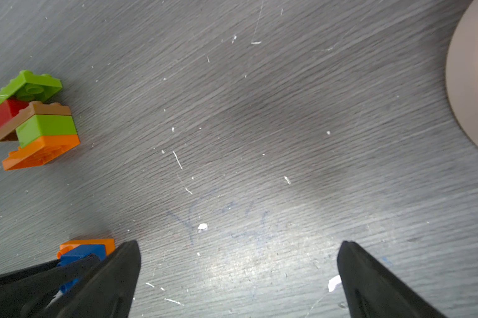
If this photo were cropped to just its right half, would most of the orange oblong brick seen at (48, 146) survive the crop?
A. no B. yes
A. no
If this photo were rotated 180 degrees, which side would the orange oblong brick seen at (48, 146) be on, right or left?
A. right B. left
A. right
